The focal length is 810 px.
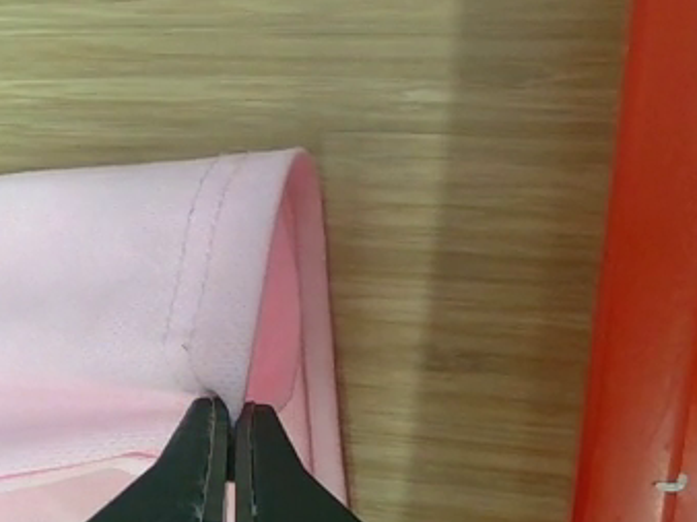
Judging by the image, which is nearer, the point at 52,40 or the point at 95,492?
the point at 95,492

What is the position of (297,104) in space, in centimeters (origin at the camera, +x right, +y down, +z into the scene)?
(-1.3, -3.9, 20.7)

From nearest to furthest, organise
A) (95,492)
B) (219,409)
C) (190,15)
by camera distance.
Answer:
(219,409) < (95,492) < (190,15)

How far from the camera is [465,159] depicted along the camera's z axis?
0.20 meters

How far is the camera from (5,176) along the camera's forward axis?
0.20 m

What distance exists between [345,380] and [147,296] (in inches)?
2.21

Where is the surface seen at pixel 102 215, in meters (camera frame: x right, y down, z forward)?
(-0.057, -0.011, 0.183)

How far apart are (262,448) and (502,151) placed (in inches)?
4.42

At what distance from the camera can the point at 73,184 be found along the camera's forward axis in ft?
0.62

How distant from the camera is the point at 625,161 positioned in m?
0.12

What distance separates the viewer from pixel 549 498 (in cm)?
19.4

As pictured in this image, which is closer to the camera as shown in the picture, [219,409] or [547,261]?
[219,409]

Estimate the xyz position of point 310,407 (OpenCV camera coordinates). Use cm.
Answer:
(-0.9, 3.5, 19.3)

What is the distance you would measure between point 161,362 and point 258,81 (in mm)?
80

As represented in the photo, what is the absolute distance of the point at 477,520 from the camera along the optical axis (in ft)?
0.64

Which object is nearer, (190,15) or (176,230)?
(176,230)

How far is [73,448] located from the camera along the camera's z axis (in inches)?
7.05

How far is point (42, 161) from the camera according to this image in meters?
0.21

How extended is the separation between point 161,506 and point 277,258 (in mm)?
96

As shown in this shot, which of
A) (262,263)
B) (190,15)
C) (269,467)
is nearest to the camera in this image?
(269,467)

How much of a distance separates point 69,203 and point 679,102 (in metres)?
0.13

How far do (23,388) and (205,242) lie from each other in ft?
0.18

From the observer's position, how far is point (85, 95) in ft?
0.70
